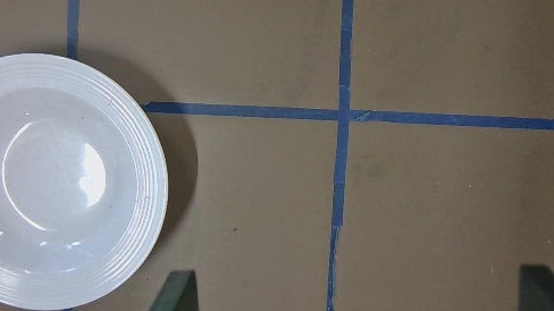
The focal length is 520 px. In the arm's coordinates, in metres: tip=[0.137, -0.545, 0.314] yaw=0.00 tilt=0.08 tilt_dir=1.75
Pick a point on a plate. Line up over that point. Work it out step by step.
Plate: pixel (59, 169)
Where the gripper would land: (335, 148)
Error right in the picture ≈ -0.251 m
Error up in the picture ≈ -0.015 m
Picture right, in the arm's axes = (cos(yaw), sin(yaw)) = (cos(0.00), sin(0.00)) = (1.000, 0.000)
Picture up, in the arm's axes = (-sin(yaw), cos(yaw)) = (0.000, 1.000)
Move = error right · picture right + error up · picture up = -0.251 · (1.000, 0.000) + (-0.015) · (0.000, 1.000) = (-0.251, -0.015) m
Target = tip + move = (0.137, -0.545) + (-0.251, -0.015) = (-0.114, -0.560) m
Length of the move = √((-0.251)² + (-0.015)²) = 0.251 m
Lined up before the move (within 0.02 m)? 0.251 ≥ 0.02, so no
